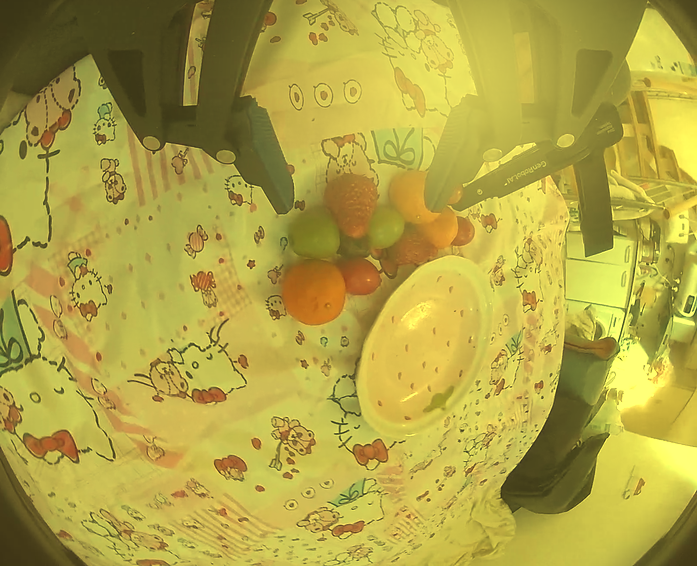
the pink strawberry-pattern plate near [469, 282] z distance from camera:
28.2 centimeters
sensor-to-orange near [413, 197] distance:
19.1 centimeters
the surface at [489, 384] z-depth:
35.4 centimeters
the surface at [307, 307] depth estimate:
16.3 centimeters
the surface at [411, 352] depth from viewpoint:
27.1 centimeters
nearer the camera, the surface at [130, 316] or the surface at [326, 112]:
The surface at [130, 316]
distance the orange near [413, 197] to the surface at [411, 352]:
16.1 centimeters
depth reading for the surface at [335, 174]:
17.9 centimeters
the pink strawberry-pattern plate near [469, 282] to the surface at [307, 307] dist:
19.6 centimeters
